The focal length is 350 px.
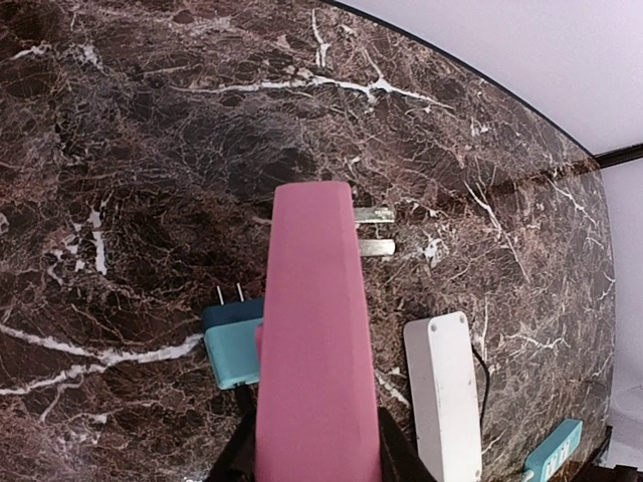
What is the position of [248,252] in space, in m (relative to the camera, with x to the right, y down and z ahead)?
(-0.042, 0.007, 0.222)

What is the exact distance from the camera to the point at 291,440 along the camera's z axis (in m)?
0.072

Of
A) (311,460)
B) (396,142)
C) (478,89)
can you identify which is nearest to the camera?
(311,460)

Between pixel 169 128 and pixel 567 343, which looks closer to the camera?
pixel 169 128

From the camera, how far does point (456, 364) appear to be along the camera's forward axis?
250 millimetres

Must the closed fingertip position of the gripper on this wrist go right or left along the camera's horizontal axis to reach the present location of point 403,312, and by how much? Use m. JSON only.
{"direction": "right", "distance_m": 0.072}

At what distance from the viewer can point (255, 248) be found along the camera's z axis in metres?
0.225

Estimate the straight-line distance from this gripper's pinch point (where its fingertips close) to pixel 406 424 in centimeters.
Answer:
21.5

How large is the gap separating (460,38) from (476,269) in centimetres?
29.0

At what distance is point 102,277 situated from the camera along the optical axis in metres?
0.178

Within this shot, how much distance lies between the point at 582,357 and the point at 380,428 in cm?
62.9

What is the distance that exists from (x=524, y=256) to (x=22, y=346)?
1.644ft

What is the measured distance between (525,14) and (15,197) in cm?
52.6

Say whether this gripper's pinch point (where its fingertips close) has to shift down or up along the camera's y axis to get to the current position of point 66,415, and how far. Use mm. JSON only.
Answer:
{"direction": "down", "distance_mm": 50}

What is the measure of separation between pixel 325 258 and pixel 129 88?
190 millimetres

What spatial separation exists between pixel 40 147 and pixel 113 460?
0.202m

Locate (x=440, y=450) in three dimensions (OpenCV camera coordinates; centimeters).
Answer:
(10.0, 16.3, 22.4)

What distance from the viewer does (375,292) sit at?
265mm

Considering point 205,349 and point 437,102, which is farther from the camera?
point 437,102

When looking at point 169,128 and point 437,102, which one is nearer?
point 169,128

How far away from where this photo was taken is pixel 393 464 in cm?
6.3

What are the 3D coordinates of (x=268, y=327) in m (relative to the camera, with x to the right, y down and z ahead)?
(-0.012, 0.024, 0.093)

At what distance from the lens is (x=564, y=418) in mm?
420

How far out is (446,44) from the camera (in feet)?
1.208

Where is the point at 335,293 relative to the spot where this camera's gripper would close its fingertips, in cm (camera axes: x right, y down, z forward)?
(0.4, -3.9, 0.8)

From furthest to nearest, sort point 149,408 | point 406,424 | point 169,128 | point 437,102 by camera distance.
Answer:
point 437,102 > point 406,424 > point 169,128 > point 149,408

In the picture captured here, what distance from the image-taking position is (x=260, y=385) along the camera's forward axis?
0.082 metres
